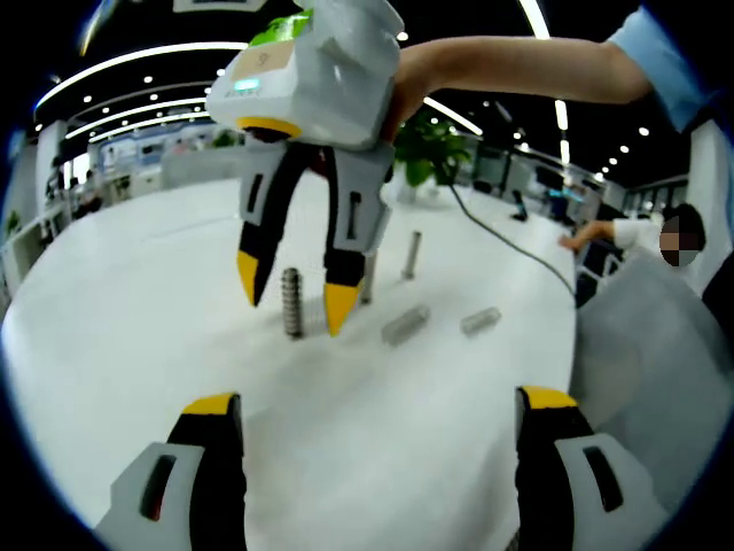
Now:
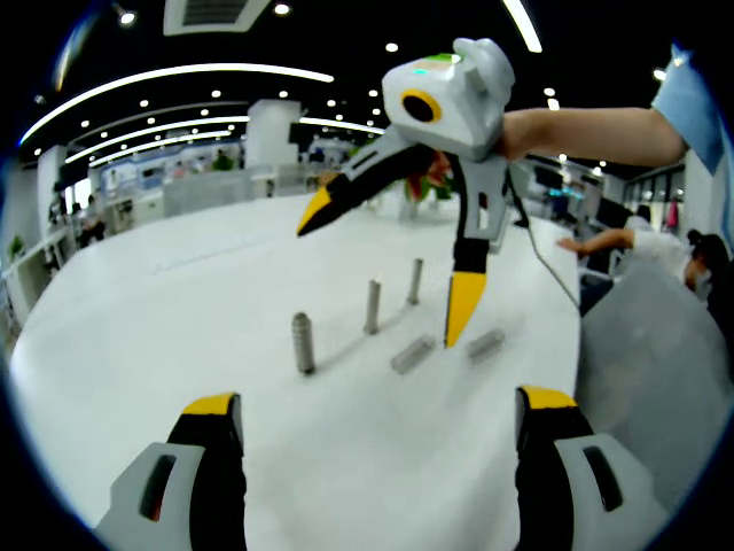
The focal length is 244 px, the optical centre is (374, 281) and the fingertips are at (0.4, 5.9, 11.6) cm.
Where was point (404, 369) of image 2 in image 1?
[397, 341]
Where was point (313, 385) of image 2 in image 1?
[302, 349]
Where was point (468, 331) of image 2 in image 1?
[462, 308]
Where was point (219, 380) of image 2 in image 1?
[206, 348]
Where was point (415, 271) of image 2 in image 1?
[413, 245]
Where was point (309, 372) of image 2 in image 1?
[297, 335]
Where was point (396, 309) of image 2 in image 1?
[391, 281]
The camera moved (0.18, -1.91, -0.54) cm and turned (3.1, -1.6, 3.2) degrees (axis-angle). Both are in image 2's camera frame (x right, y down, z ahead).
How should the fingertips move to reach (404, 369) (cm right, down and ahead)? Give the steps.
Match in image 1: (397, 341)
Lens distortion: too large to triangulate
Estimated depth ≈ 20.6 cm
Right of the camera ≈ 2.6 cm
Down from the camera ≈ 7.9 cm
From the fingertips = (right, down, depth) − fingertips = (2.6, 7.9, 20.6) − (0.4, 5.9, 11.6) = (2.2, 2.0, 9.0) cm
Between the fingers? no
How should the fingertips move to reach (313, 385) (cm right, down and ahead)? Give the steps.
Match in image 1: (302, 349)
Lens distortion: too large to triangulate
Estimated depth ≈ 18.1 cm
Right of the camera ≈ -4.9 cm
Down from the camera ≈ 8.4 cm
From the fingertips = (right, down, depth) − fingertips = (-4.9, 8.4, 18.1) − (0.4, 5.9, 11.6) = (-5.3, 2.5, 6.5) cm
Between the fingers? no
